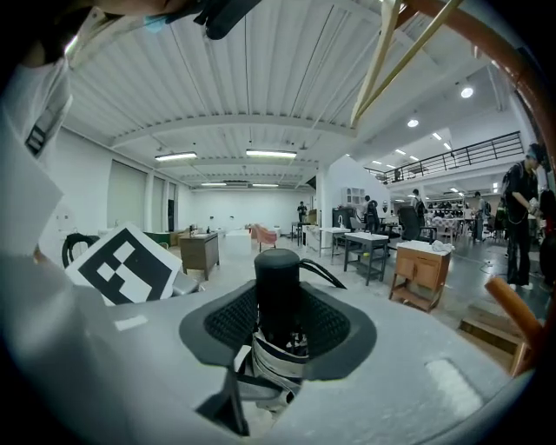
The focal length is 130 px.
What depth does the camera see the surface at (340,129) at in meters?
2.05 m

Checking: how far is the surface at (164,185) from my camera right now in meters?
4.23 m

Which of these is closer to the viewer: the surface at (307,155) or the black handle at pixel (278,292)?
the black handle at pixel (278,292)

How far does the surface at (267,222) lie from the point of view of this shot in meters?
4.98 m

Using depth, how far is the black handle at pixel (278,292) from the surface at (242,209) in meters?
5.01 m

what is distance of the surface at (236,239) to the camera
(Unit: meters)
3.64 m

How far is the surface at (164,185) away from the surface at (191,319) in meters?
6.34 m

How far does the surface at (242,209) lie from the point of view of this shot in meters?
4.88 m

